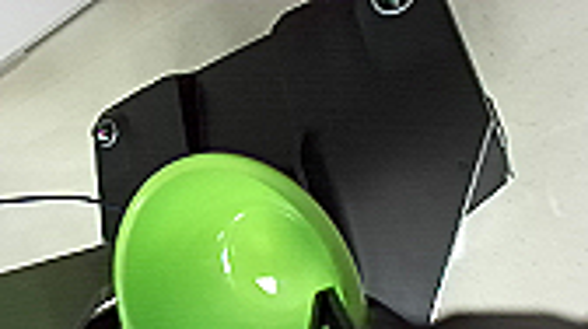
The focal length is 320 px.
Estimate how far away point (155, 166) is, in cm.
54.3
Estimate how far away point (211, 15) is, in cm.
84.3
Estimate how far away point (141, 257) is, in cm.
15.3
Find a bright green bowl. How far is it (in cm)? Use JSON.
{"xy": [232, 250], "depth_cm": 17.8}
